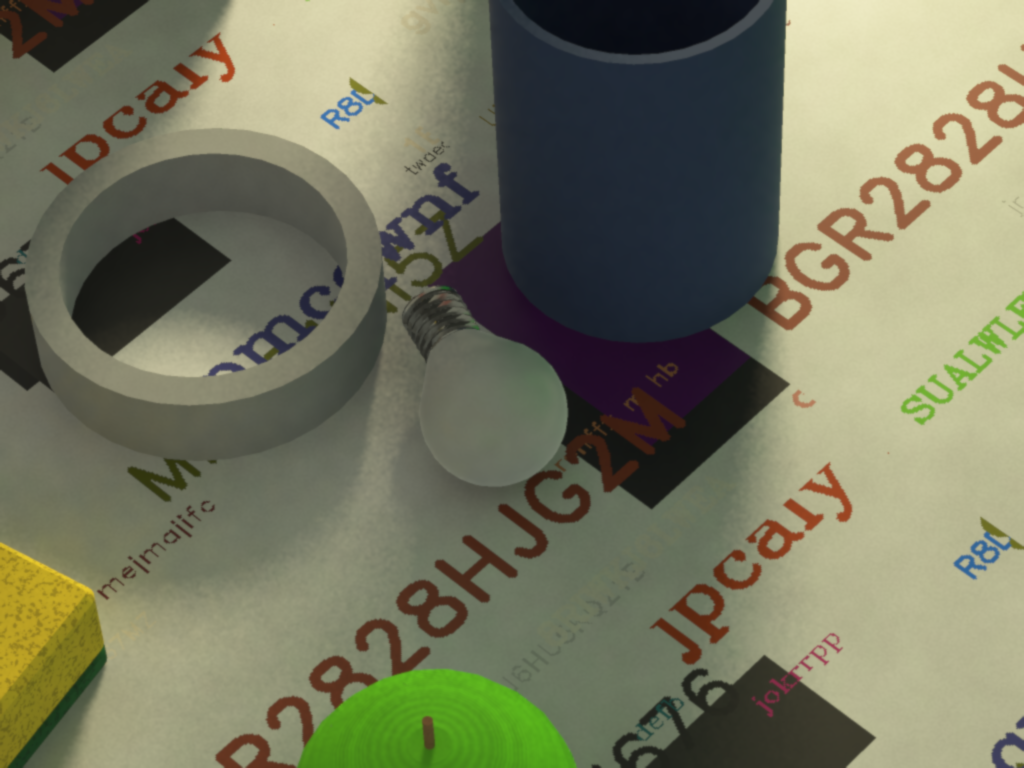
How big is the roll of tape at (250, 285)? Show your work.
Actual size ≈ 9.3 cm
Edge pixels: (34, 329), (382, 259)
Apparent size = sqrt((382 - 34)^2 + (329 - 259)^2) = 355 px
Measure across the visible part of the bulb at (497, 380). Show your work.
Actual size ≈ 3.4 cm
Edge pixels: (422, 394), (554, 371)
Apparent size = sqrt((554 - 422)^2 + (394 - 371)^2) = 134 px
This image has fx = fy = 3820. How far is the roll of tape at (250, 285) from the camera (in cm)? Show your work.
Depth = focal length * actual size / apparent size = 3820 * 9.3 / 355 = 100.1 cm
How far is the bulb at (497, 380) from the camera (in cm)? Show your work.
Depth = focal length * actual size / apparent size = 3820 * 3.4 / 134 = 96.9 cm
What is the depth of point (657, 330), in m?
1.010
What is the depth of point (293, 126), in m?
1.065
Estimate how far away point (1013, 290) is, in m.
1.021
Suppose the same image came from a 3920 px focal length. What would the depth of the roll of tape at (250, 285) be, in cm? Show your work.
Depth = focal length * actual size / apparent size = 3920 * 9.3 / 355 = 102.7 cm
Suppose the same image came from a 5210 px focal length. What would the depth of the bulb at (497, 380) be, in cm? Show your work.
Depth = focal length * actual size / apparent size = 5210 * 3.4 / 134 = 132.2 cm
